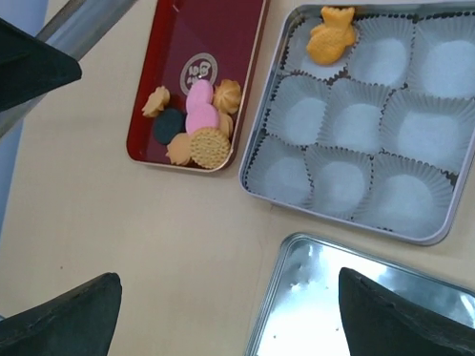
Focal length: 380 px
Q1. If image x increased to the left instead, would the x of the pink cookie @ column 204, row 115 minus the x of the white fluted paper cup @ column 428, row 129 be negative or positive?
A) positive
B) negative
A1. A) positive

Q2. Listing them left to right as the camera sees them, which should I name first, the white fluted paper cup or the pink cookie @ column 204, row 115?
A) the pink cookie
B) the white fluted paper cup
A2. A) the pink cookie

